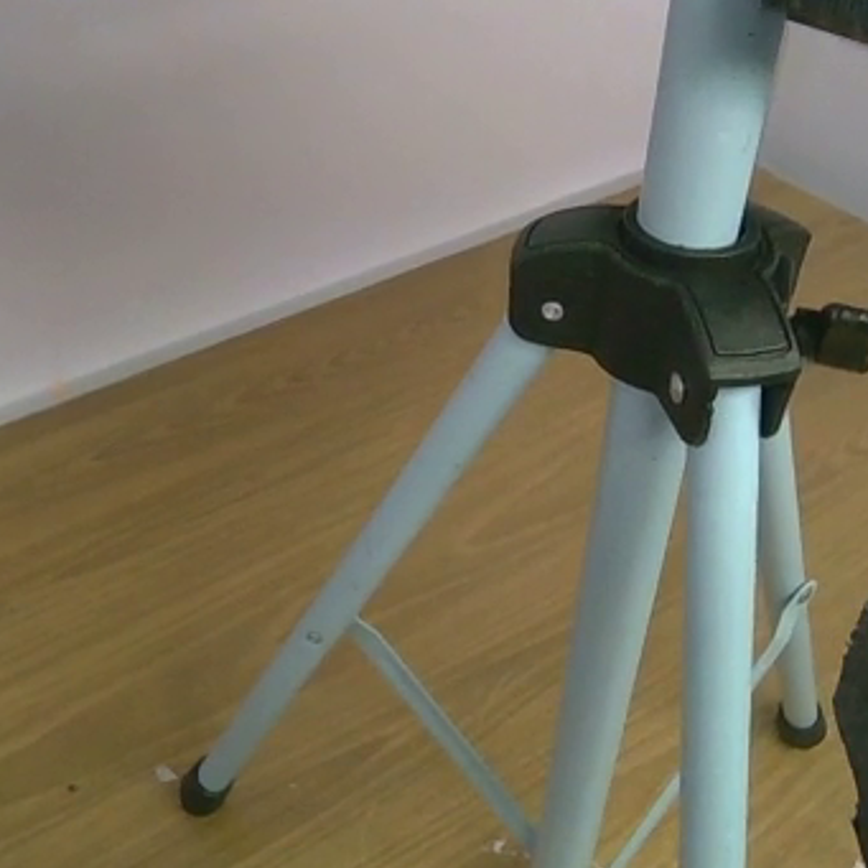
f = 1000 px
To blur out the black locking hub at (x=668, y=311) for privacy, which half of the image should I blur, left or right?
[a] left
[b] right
b
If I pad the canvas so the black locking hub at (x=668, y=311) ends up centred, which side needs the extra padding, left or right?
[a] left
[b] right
b
